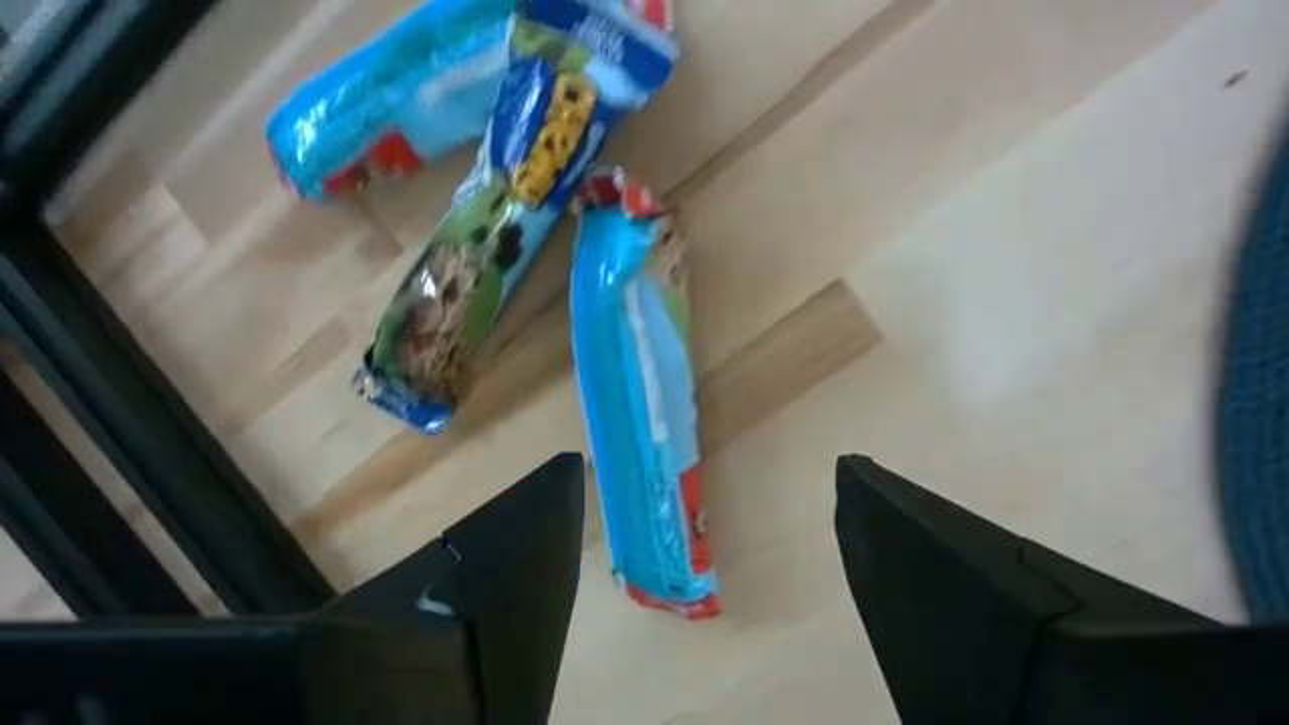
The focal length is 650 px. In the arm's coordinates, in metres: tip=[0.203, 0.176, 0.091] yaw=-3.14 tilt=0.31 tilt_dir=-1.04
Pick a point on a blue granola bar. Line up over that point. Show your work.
Blue granola bar: at (643, 393)
Going straight down, the gripper lands at: (732, 409)
Error right in the image ~ -0.022 m
Error up in the image ~ 0.007 m
Image right, in the arm's axes = (cos(yaw), sin(yaw)) = (cos(-3.14), sin(-3.14)) = (-1.000, -0.002)
Image up, in the arm's axes = (-sin(yaw), cos(yaw)) = (0.002, -1.000)
Move = error right * image right + error up * image up = -0.022 * (-1.000, -0.002) + 0.007 * (0.002, -1.000) = (0.022, -0.007) m
Target = tip + move = (0.203, 0.176) + (0.022, -0.007) = (0.225, 0.169) m
Distance to move = sqrt(0.022**2 + (-0.007)**2) = 0.023 m
Lined up before moving (within 0.02 m)? 0.023 >= 0.02, so no
